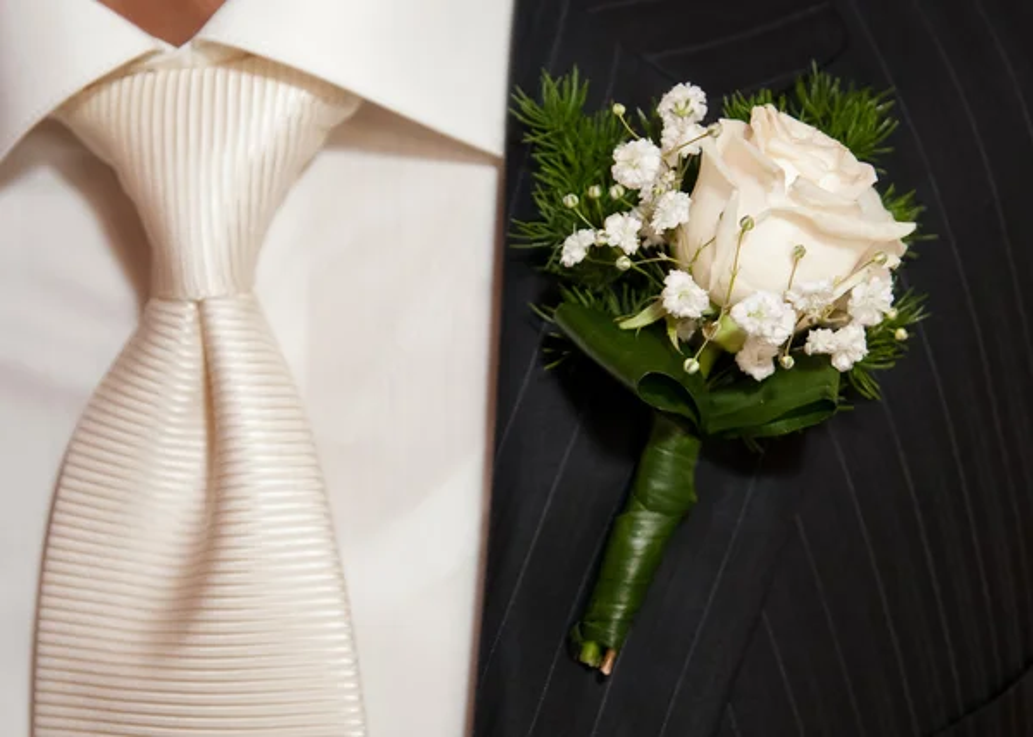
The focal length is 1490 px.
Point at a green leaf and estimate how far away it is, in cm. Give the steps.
Position in the image: (692, 390)
Edges: (558, 324), (827, 417)
Size in pixels = sqrt((827 - 558)^2 + (417 - 324)^2) = 285 px
True size: about 5.1 cm
Distance = focal length * true size / size in pixels = 1490 * 5.1 / 285 = 26.7 cm
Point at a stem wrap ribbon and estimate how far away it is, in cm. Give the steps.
Position in the image: (639, 538)
Edges: (589, 663), (682, 427)
Size in pixels = sqrt((682 - 589)^2 + (663 - 427)^2) = 254 px
True size: about 4.8 cm
Distance = focal length * true size / size in pixels = 1490 * 4.8 / 254 = 28.2 cm
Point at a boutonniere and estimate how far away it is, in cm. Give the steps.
Position in the image: (715, 281)
Edges: (606, 668), (761, 95)
Size in pixels = sqrt((761 - 606)^2 + (668 - 95)^2) = 594 px
True size: about 10.7 cm
Distance = focal length * true size / size in pixels = 1490 * 10.7 / 594 = 26.8 cm
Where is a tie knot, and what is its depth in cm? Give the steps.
Position in the image: (209, 161)
Edges: (154, 295), (274, 64)
Size in pixels = sqrt((274 - 154)^2 + (295 - 64)^2) = 260 px
True size: about 5.1 cm
Distance = focal length * true size / size in pixels = 1490 * 5.1 / 260 = 29.2 cm
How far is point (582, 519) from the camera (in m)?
0.297
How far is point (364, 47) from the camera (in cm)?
29.3
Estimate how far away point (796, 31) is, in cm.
31.2
